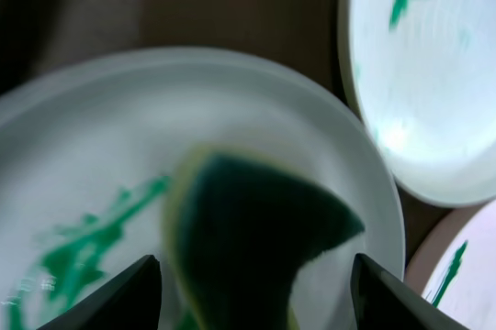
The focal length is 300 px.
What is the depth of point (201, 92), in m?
0.112
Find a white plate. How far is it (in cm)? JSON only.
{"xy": [92, 131], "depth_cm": 9.9}
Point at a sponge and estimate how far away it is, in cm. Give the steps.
Location: (254, 220)
Endpoints: (190, 304), (291, 171)
Span in the image = √((291 − 190)² + (304 − 171)²) = 167 px
Actual span ≈ 7.0 cm
Depth = focal length × actual span / span in the image = 300 × 7.0 / 167 = 12.6 cm
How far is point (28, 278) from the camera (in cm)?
9.6
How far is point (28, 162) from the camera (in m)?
0.093
